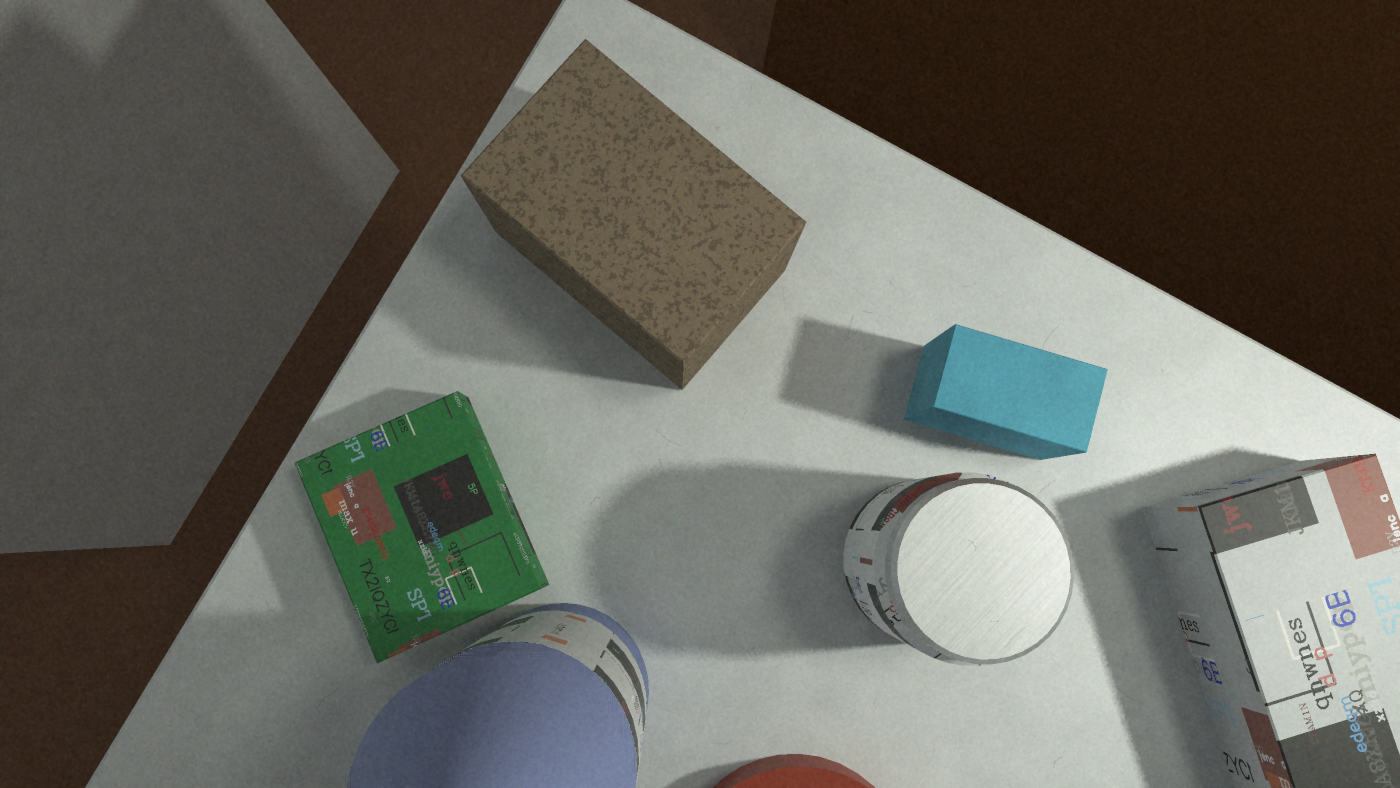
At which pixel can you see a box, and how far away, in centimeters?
[421, 525], 45.1 centimeters

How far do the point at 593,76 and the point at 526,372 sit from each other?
0.14 metres

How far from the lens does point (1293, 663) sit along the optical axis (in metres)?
0.43

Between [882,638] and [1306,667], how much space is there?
0.548ft

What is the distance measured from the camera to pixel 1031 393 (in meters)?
0.43

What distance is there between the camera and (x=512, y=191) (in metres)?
0.41

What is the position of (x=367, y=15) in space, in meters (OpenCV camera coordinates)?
(-0.427, -0.486, 1.381)

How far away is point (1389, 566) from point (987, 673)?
165 mm

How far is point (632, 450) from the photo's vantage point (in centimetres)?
48.4

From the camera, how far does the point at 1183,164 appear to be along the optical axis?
104.2 cm

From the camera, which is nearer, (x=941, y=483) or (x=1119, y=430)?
(x=941, y=483)

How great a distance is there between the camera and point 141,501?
1.17 metres

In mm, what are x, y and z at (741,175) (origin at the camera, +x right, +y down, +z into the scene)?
(16, -84, 413)

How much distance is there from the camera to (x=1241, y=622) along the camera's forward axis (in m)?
0.43

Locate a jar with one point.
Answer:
(960,567)

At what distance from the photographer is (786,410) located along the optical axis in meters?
0.49

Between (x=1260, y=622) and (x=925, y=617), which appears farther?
(x=1260, y=622)

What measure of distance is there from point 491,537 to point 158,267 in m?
0.68

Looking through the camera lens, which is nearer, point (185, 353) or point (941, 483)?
point (941, 483)
